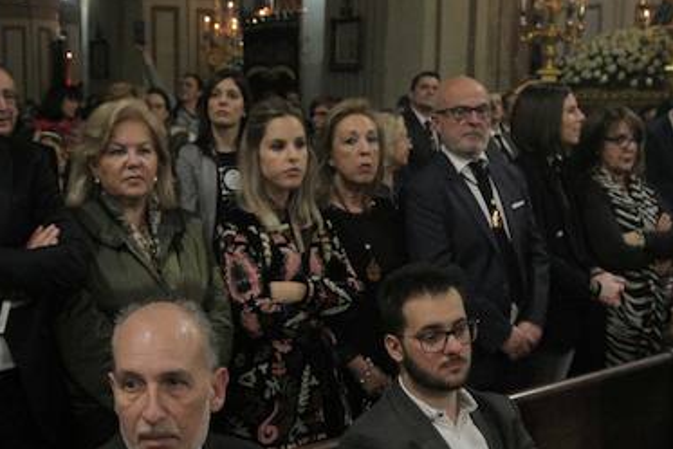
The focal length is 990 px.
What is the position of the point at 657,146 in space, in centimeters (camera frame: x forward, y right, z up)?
(592, 190, 45)

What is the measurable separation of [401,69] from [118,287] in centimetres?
817

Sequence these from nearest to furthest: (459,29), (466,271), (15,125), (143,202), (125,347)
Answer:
1. (125,347)
2. (143,202)
3. (466,271)
4. (15,125)
5. (459,29)

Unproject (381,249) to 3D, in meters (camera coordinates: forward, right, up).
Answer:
(3.50, 0.16, -0.09)

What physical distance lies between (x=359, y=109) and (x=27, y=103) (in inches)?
359

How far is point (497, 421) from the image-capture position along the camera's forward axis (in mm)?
2446

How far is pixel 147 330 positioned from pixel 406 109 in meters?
4.93

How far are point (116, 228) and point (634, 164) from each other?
7.62ft

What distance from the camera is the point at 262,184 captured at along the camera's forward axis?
326 centimetres

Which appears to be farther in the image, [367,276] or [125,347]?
[367,276]

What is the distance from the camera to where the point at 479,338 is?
3.48m

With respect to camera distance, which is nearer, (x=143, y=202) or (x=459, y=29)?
(x=143, y=202)

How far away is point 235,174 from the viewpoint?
3.69 meters

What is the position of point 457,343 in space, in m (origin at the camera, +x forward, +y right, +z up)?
(2.25, 0.28, -0.27)

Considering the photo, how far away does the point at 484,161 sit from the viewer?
12.1 ft

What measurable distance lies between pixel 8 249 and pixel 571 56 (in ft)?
26.7

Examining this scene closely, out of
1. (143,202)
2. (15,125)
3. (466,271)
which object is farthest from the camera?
(15,125)

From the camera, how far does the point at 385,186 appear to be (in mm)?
4190

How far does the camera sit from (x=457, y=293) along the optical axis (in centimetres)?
230

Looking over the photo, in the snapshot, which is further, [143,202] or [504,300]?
[504,300]

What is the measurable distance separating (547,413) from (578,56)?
6.47 meters

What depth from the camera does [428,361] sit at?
7.42ft

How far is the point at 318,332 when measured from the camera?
10.6 feet
